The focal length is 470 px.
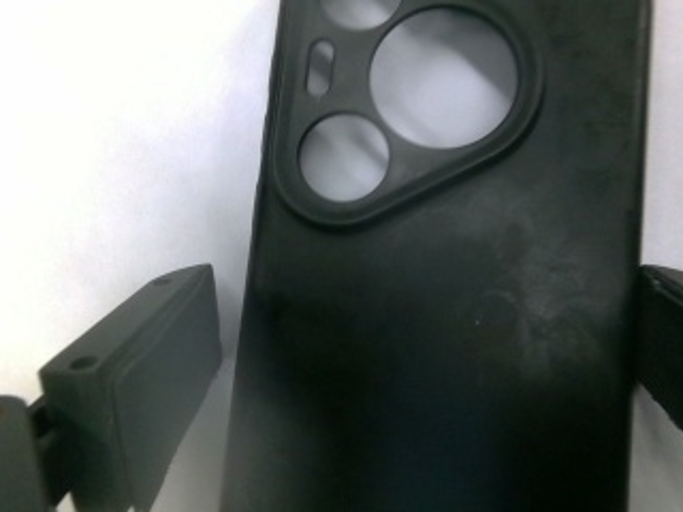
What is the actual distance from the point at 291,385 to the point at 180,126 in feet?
0.215

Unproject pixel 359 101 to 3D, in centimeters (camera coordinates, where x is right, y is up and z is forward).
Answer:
(0.4, 2.9, 8.7)

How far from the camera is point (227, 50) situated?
111mm

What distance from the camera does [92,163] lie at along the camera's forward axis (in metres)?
0.113

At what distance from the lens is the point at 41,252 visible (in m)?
0.114

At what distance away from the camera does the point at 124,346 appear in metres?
0.065

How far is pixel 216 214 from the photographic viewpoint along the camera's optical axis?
4.26 inches

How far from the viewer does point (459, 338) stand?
0.081 meters

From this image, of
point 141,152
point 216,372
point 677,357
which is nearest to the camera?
point 677,357

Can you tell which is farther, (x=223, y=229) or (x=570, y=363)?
(x=223, y=229)

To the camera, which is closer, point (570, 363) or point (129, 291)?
point (570, 363)

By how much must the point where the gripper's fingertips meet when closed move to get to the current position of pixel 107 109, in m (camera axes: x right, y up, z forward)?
(-0.073, 0.041, 0.003)

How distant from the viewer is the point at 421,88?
0.101 metres

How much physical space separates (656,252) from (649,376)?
31 millimetres

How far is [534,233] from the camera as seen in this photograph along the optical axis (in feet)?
0.261

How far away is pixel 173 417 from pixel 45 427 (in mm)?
17

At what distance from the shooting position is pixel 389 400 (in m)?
0.082

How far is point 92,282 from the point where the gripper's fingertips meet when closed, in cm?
7.5

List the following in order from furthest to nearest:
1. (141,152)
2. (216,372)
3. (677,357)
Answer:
(141,152)
(216,372)
(677,357)

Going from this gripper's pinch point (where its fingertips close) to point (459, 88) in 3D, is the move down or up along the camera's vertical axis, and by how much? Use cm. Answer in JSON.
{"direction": "up", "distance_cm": 4.3}

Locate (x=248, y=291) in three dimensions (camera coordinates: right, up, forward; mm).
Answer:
(-17, -7, 88)

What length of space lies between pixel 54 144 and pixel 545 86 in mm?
110

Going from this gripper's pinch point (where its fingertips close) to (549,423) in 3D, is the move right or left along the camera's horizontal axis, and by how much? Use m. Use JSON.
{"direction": "right", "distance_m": 0.018}

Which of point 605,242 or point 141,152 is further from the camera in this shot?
point 141,152

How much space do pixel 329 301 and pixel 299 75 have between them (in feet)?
0.143

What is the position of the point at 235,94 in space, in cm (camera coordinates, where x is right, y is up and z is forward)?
(-2.4, 3.7, 11.0)

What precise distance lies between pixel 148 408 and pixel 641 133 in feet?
0.301
